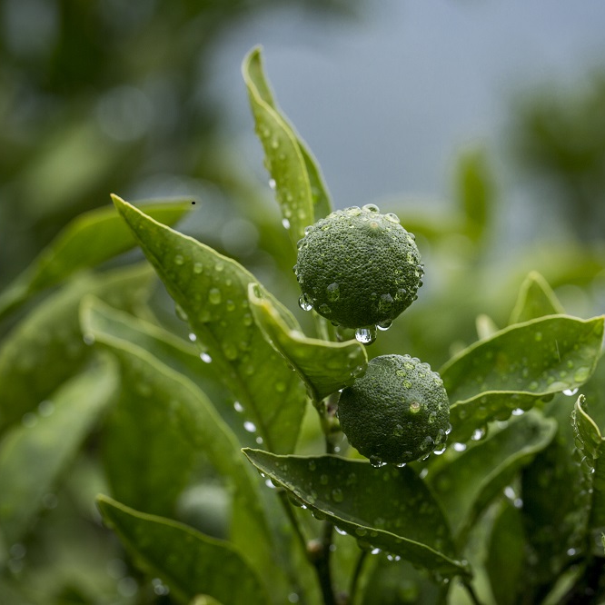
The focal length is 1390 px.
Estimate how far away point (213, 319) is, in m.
0.295
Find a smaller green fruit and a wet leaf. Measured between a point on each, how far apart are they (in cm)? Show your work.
Smaller green fruit: pixel (395, 411), depth: about 27.2 cm
Wet leaf: pixel (225, 327), depth: about 29.7 cm
Offset across the image: about 4.0 cm
Depth offset = 29.7 - 27.2 = 2.5 cm
Total distance = sqrt(offset across the image^2 + depth offset^2) = sqrt(4.0^2 + 2.5^2) = 4.7 cm
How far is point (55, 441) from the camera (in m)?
0.412
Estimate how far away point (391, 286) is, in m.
0.274
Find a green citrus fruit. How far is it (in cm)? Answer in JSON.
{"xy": [358, 268], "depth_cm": 27.1}
